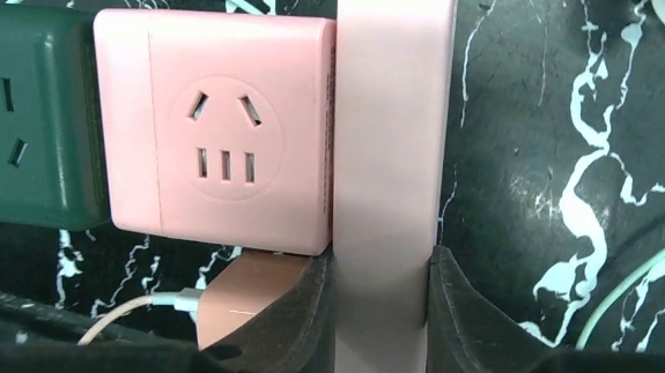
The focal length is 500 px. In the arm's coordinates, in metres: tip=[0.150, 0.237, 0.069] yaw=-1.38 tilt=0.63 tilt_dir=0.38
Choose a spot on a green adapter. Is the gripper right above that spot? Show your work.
Green adapter: pixel (1, 129)
Going straight down, the gripper lands at: (386, 257)
Error right in the image ≈ -0.091 m
Error up in the image ≈ 0.041 m
Image right, in the arm's axes = (cos(yaw), sin(yaw)) = (cos(-1.38), sin(-1.38)) = (0.190, -0.982)
Image up, in the arm's axes = (-sin(yaw), cos(yaw)) = (0.982, 0.190)
Move = error right * image right + error up * image up = -0.091 * (0.190, -0.982) + 0.041 * (0.982, 0.190) = (0.023, 0.097) m
New position = tip + move = (0.150, 0.237) + (0.023, 0.097) = (0.173, 0.334) m
Length of the move = sqrt(0.023^2 + 0.097^2) = 0.100 m
Lined up (within 0.02 m)? 0.100 >= 0.02, so no
